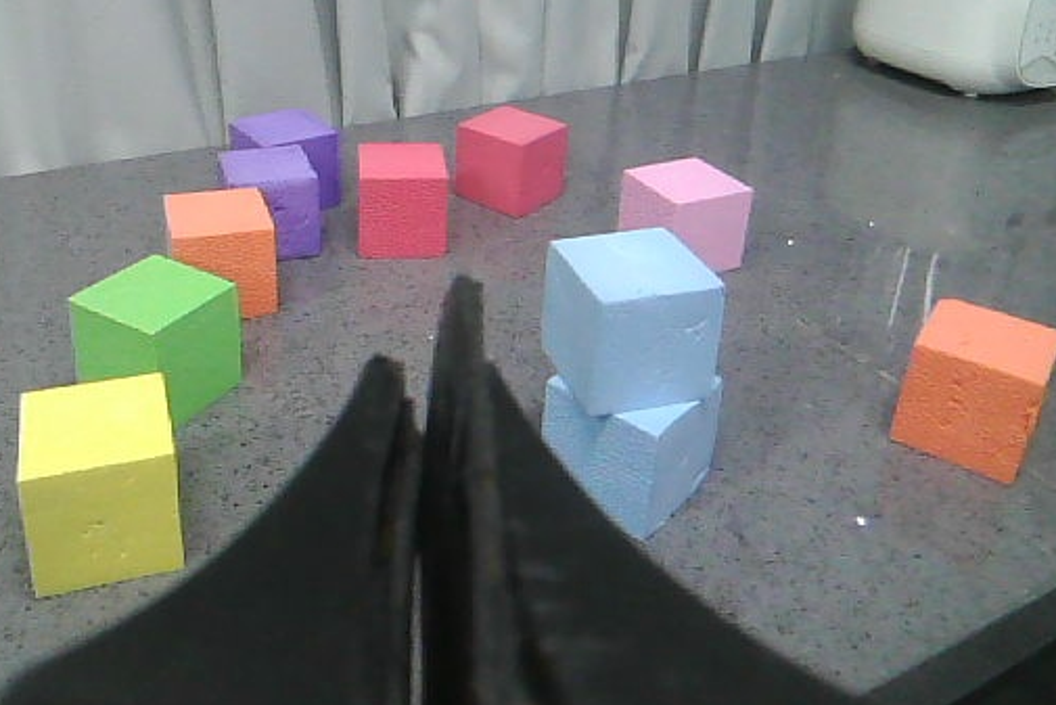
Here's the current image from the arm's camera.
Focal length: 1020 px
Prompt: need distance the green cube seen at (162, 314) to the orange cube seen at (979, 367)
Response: Roughly 0.400 m.

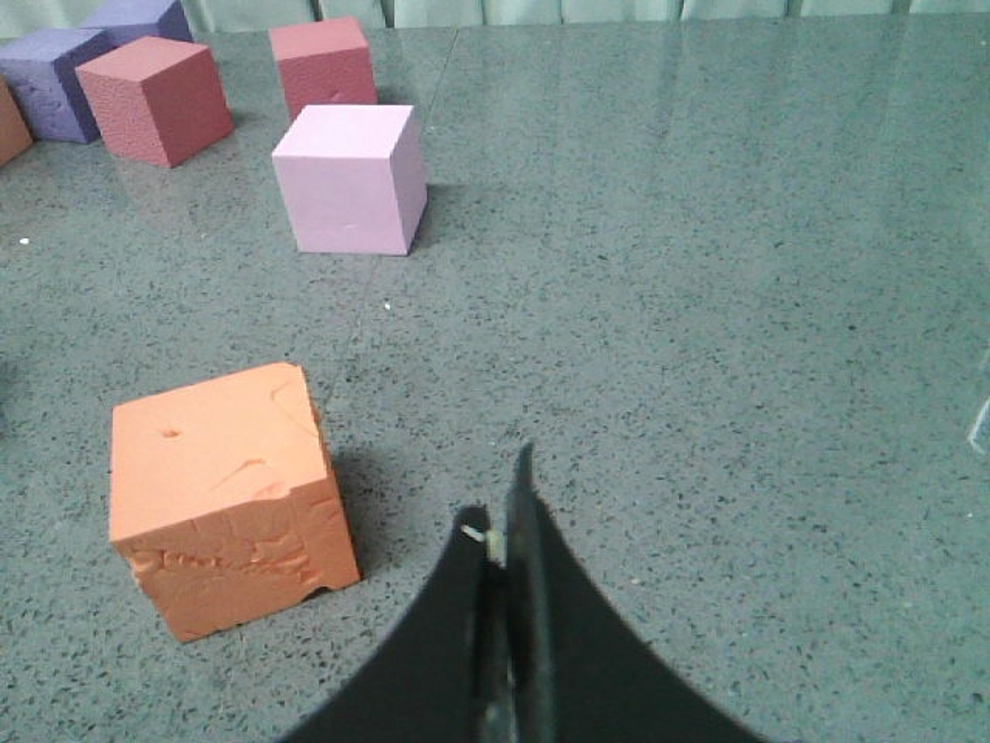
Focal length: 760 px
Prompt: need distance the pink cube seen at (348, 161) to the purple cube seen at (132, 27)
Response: Roughly 0.286 m.

